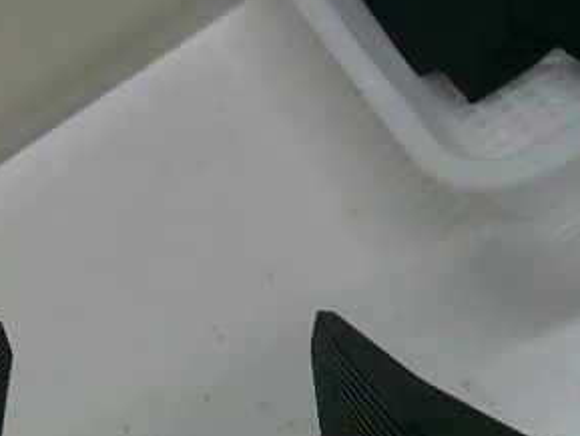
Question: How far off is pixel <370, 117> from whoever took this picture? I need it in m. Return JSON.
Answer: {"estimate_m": 0.502}

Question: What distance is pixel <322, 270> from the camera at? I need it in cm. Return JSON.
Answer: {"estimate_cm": 45.7}

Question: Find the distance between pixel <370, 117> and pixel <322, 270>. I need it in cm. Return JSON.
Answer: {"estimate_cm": 10.7}

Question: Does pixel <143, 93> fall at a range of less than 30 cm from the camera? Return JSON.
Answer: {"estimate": false}

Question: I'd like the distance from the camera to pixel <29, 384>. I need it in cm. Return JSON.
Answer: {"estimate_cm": 49.1}

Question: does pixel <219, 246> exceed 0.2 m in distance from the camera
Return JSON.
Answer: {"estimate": true}

